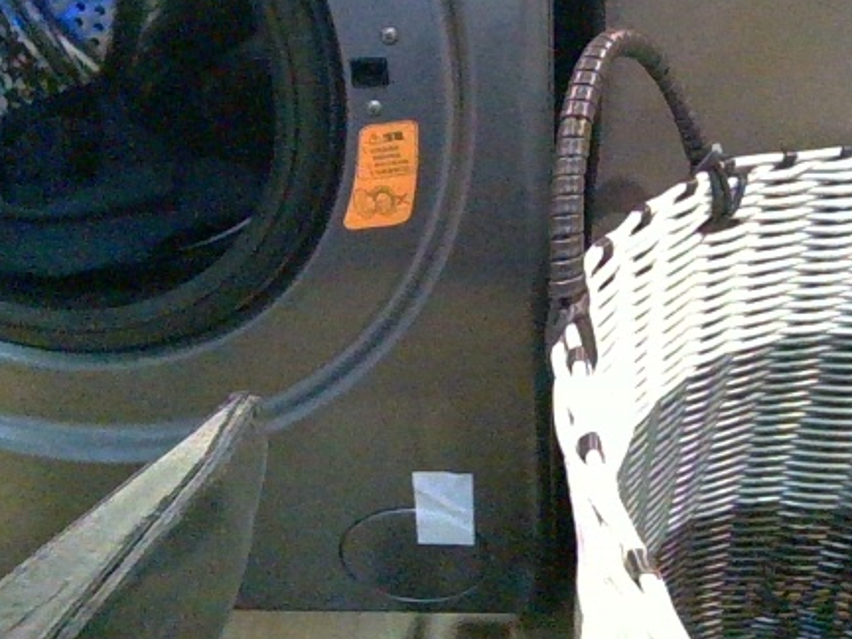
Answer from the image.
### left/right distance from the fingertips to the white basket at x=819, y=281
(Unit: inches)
right 6.6

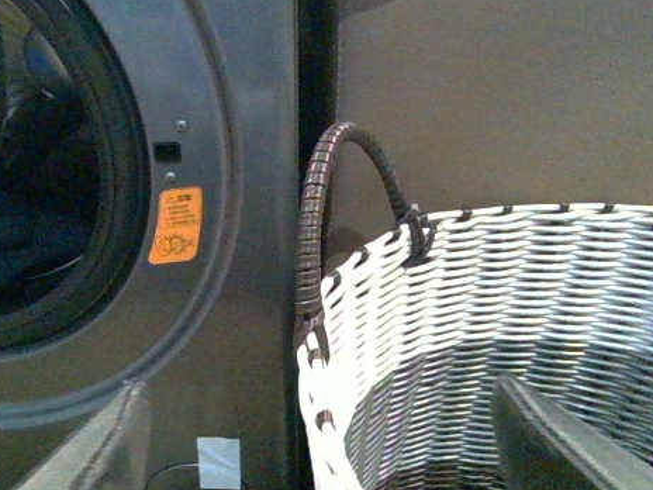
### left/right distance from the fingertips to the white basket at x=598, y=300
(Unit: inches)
right 10.3

